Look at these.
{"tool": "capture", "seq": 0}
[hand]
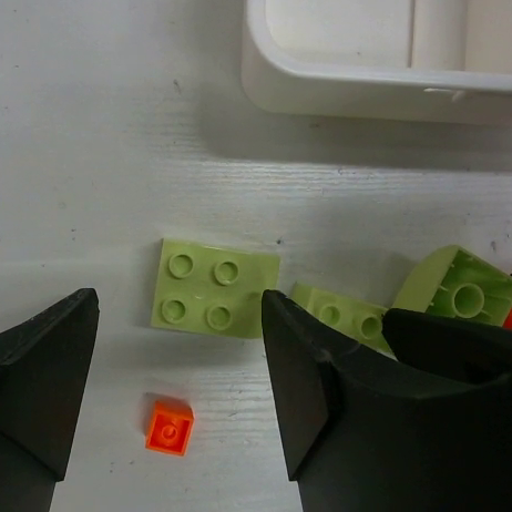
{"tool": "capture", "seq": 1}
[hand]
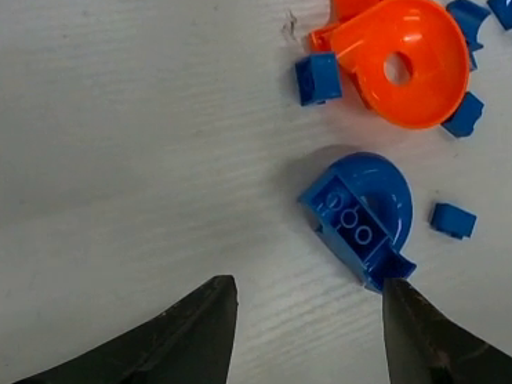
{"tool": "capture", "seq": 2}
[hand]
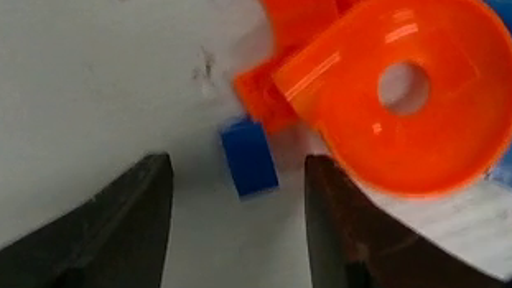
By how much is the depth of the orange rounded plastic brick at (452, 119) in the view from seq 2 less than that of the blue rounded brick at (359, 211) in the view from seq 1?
44 millimeters
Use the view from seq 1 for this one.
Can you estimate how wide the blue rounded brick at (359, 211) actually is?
around 49 millimeters
